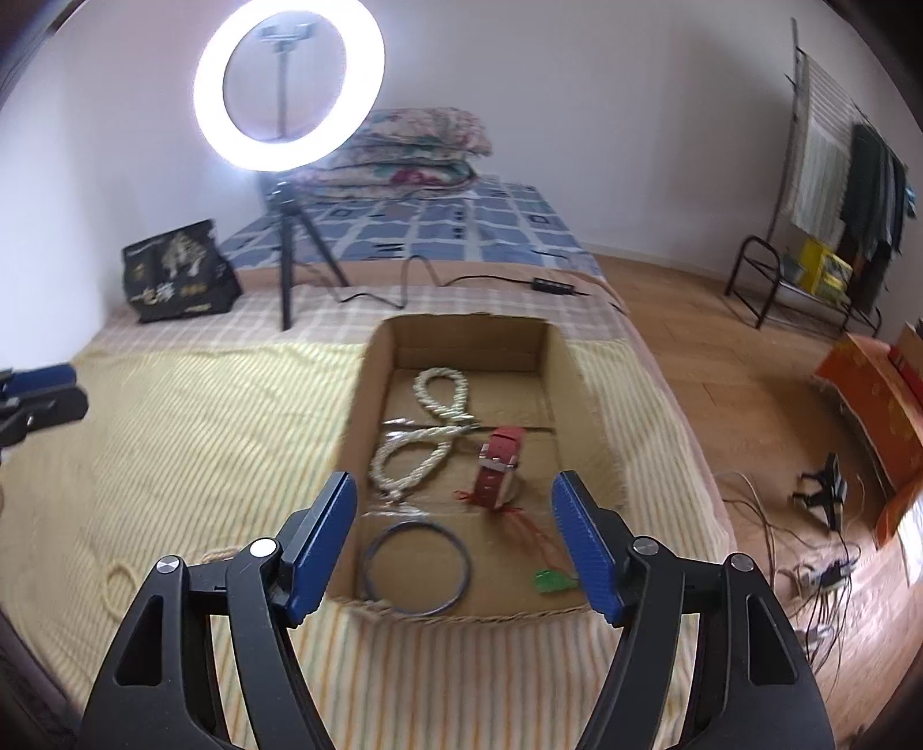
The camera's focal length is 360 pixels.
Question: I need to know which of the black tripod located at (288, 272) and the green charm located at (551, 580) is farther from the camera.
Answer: The more distant is the black tripod.

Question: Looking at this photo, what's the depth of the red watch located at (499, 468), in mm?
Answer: The red watch located at (499, 468) sits about 216 millimeters away.

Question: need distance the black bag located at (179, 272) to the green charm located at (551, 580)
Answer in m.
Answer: Estimated: 0.634 meters.

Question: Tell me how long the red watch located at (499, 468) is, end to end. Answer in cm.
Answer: About 5.7 centimeters, I think.

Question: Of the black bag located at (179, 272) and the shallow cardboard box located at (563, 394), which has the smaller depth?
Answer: The shallow cardboard box, it seems.

